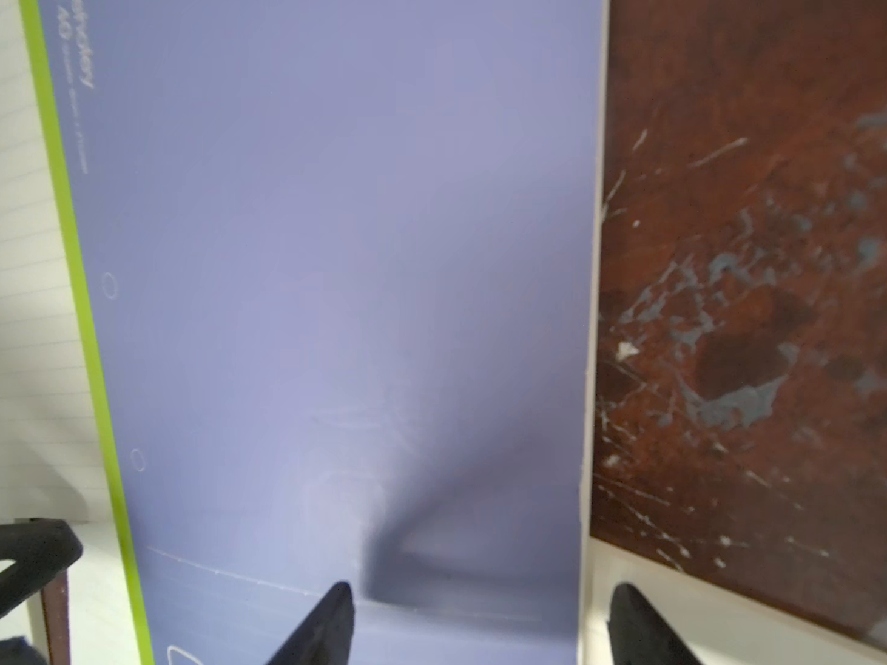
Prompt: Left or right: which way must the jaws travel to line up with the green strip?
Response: Left.

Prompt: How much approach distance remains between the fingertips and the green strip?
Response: 1.2in.

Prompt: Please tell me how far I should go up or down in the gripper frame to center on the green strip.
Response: Down: 2.4in.

